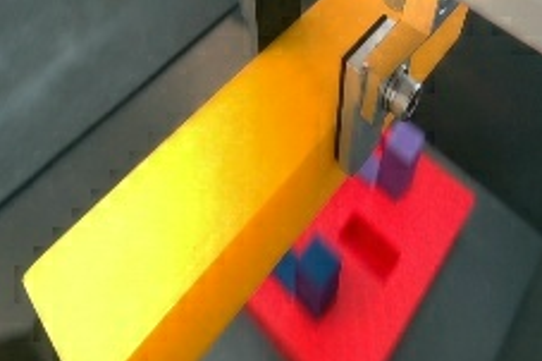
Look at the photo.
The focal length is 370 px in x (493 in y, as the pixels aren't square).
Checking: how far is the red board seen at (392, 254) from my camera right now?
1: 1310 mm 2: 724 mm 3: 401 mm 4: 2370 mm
3
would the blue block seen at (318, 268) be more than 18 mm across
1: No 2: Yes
2
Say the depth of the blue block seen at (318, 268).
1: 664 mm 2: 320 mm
2
